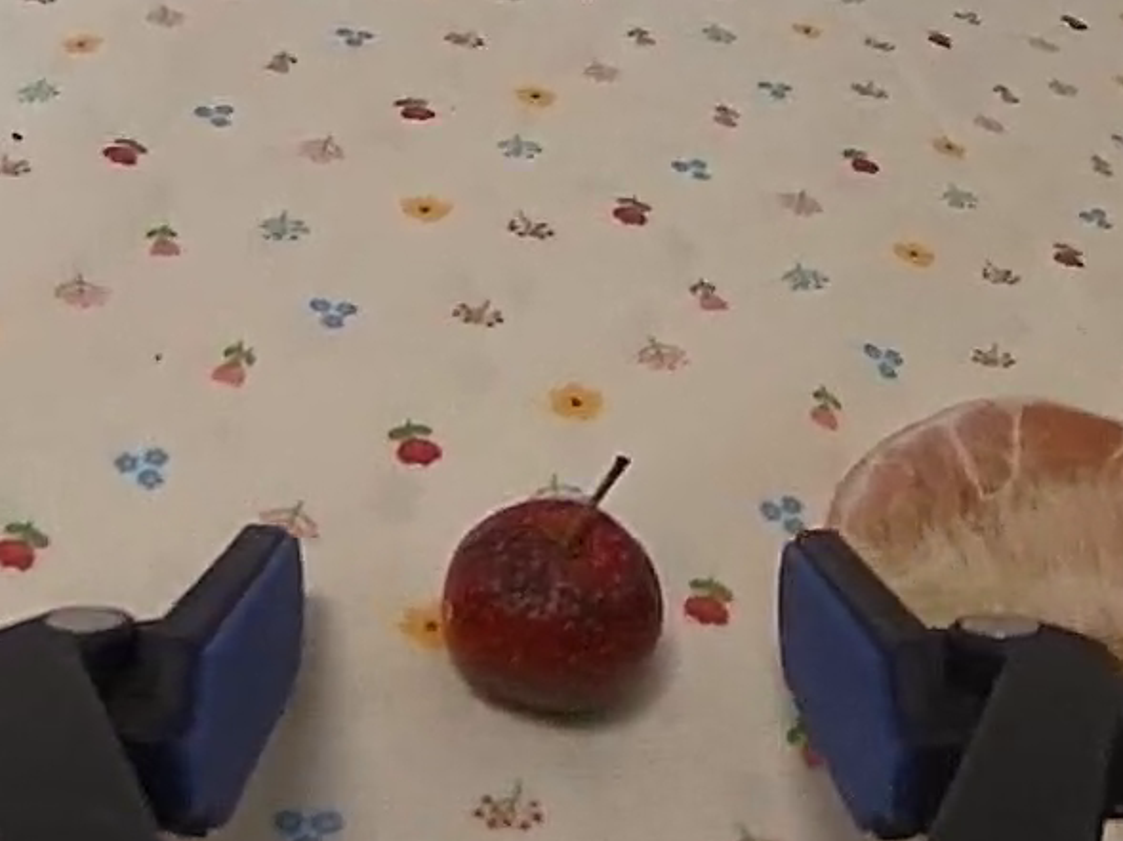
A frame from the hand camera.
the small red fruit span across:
1.0 inches.
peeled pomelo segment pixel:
(1089, 533)
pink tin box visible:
No.
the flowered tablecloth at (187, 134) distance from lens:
9.6 inches.
